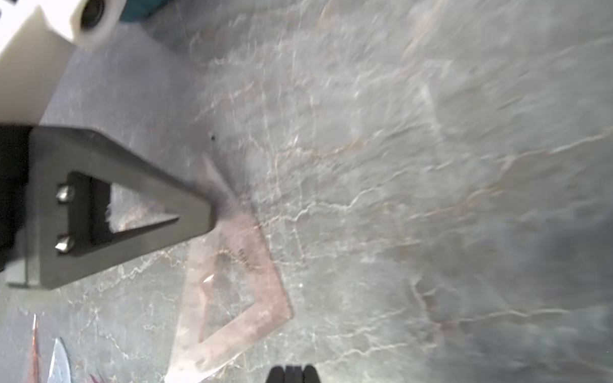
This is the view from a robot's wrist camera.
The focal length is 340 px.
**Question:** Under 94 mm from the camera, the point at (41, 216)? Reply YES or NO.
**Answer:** NO.

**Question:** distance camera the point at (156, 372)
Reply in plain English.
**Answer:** Around 205 mm.

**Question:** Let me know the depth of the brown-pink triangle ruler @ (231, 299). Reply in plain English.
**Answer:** I'd estimate 176 mm.

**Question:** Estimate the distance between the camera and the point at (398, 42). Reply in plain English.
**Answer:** Close to 142 mm.

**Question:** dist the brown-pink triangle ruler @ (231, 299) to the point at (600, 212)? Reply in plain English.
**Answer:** It comes to 151 mm.

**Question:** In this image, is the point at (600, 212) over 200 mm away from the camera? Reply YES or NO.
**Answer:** NO.

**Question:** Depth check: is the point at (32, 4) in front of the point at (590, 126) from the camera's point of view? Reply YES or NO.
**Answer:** NO.

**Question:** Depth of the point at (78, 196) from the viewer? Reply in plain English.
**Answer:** 144 mm from the camera.

